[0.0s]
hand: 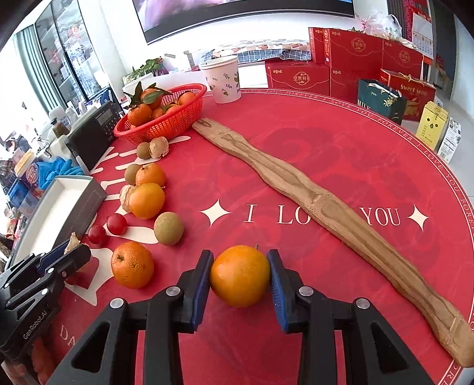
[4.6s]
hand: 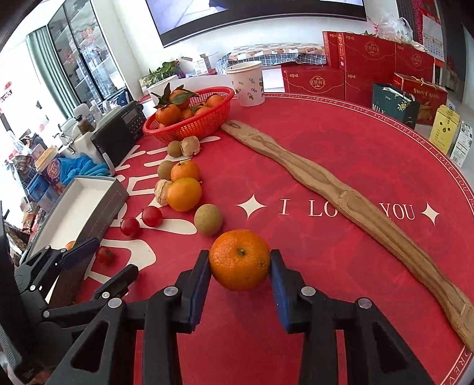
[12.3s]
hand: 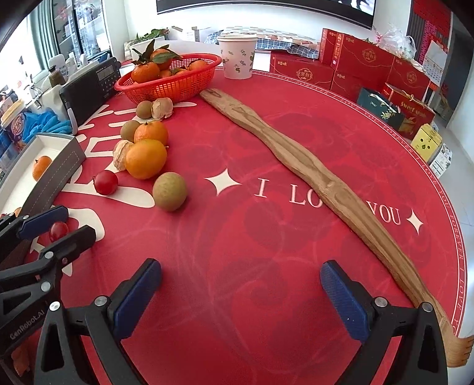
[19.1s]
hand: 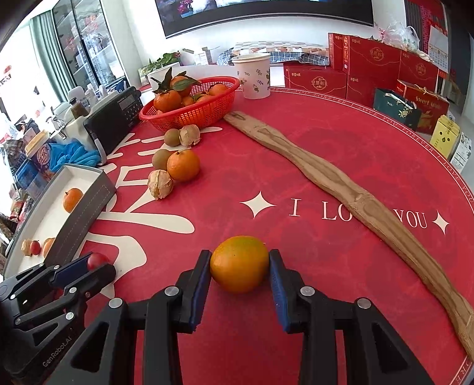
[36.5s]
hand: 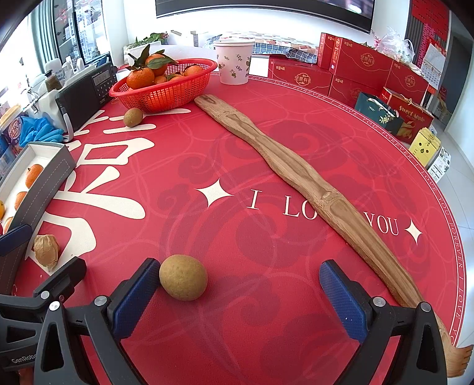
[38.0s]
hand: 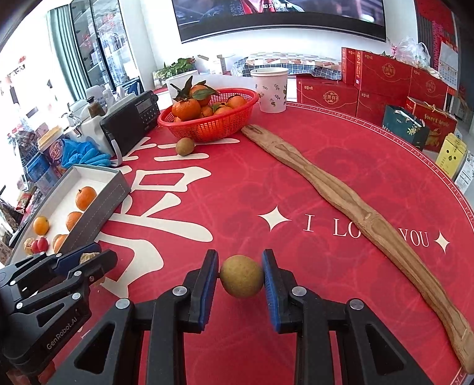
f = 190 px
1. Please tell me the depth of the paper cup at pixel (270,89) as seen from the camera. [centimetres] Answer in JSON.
{"value_cm": 30.4}
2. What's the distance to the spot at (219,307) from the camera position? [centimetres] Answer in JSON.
{"value_cm": 11.8}
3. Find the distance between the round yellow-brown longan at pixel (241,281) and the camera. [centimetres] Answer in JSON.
{"value_cm": 9.6}
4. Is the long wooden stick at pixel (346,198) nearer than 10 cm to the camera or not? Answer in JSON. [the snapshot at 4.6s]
{"value": false}
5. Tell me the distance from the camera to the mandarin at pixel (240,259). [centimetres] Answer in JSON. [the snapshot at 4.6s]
{"value_cm": 10.0}
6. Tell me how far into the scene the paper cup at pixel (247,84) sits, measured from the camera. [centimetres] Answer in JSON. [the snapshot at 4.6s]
{"value_cm": 31.2}
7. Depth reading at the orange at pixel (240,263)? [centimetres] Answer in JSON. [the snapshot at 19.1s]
{"value_cm": 9.8}
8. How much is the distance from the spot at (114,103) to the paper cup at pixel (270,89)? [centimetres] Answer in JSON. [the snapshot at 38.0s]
{"value_cm": 31.5}
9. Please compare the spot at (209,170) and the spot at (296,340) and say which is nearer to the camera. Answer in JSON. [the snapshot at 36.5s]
{"value": "spot at (296,340)"}
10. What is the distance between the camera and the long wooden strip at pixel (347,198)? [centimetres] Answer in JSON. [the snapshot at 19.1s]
{"value_cm": 13.8}
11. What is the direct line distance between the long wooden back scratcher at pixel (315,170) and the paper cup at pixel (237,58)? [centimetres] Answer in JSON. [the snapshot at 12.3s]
{"value_cm": 25.0}
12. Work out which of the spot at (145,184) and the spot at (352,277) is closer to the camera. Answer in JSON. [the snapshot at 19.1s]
{"value": "spot at (352,277)"}
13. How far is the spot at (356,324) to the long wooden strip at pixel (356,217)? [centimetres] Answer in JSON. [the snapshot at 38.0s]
{"value_cm": 11.6}
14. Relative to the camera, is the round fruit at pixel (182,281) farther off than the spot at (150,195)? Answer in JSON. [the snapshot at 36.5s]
{"value": false}
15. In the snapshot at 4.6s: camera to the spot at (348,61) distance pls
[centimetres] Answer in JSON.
{"value_cm": 84.0}
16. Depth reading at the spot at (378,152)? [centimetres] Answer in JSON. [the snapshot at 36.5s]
{"value_cm": 19.4}
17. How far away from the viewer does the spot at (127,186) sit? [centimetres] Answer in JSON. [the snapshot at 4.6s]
{"value_cm": 27.5}
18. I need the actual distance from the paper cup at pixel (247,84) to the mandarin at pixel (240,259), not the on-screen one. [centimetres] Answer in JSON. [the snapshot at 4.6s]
{"value_cm": 31.8}
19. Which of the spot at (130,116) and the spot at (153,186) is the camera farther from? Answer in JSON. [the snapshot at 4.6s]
{"value": "spot at (130,116)"}
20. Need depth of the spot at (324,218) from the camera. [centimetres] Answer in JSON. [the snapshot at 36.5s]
{"value_cm": 13.0}
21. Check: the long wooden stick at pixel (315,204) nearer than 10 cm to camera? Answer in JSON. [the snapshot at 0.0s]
{"value": false}
